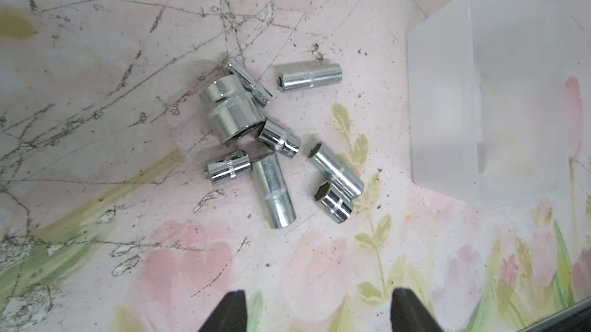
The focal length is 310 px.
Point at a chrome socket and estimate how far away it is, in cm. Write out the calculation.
Position in the image: (344, 179)
Opposite edges: (313, 147), (359, 195)
Size in the image = sqrt((359 - 313)^2 + (195 - 147)^2) = 66 px
Real size: about 5.0 cm
Depth = focal length * real size / size in the image = 310 * 5.0 / 66 = 23.5 cm
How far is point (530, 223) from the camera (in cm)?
34.0
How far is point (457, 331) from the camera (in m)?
0.290
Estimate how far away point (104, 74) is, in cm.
18.1
